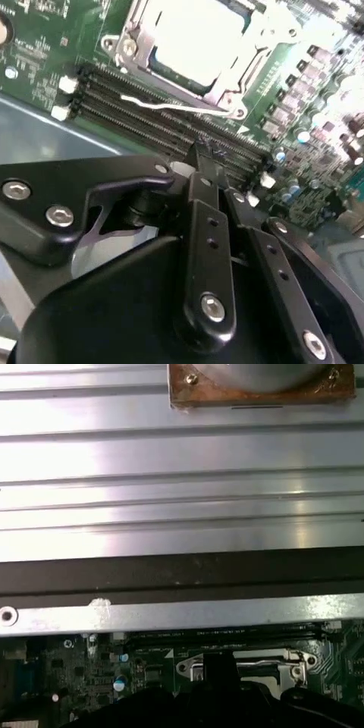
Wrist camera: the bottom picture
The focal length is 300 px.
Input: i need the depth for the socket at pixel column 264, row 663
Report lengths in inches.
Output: Approx. 8.3 inches
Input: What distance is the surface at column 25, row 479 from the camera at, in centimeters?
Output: Approx. 25.9 centimeters
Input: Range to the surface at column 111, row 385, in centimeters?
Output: Approx. 26.1 centimeters
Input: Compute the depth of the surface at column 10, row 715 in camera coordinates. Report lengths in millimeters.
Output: Approx. 197 millimeters
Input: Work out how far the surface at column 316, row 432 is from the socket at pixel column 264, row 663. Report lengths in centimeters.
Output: Approx. 19.5 centimeters
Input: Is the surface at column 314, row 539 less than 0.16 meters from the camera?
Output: No
